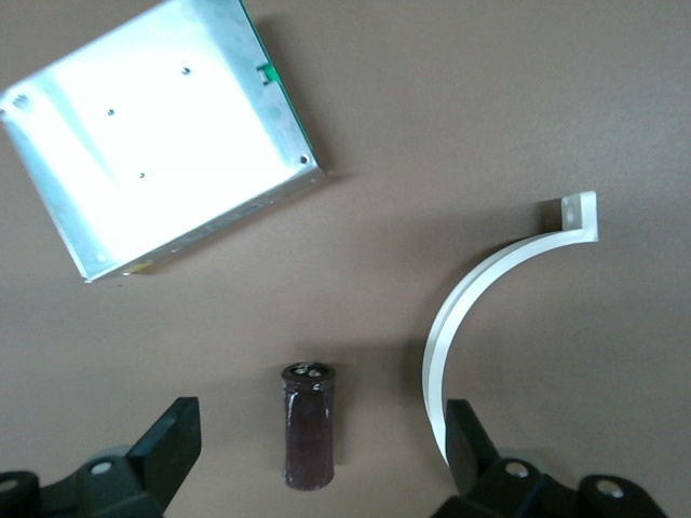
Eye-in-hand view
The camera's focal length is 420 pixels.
If you numbered the curved white bracket near 461,301 and the dark cylindrical capacitor near 310,426 from right to left, which would get number 1: the dark cylindrical capacitor near 310,426 or the curved white bracket near 461,301?
Answer:
the curved white bracket
To crop this photo so the curved white bracket near 461,301 stays in but the dark cylindrical capacitor near 310,426 is cut off, which side should I trim from, left or right?
Answer:
left
